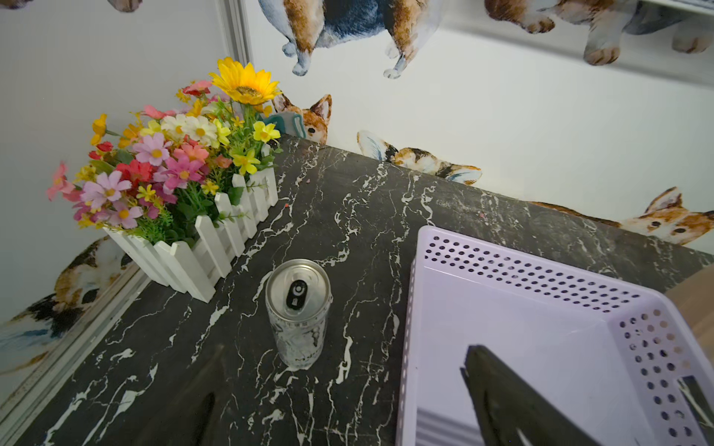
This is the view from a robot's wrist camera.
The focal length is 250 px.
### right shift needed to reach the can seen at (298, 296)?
No

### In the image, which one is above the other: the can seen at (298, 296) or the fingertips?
The can seen at (298, 296)

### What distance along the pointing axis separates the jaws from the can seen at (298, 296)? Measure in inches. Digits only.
4

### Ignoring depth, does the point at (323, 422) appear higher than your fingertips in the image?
No

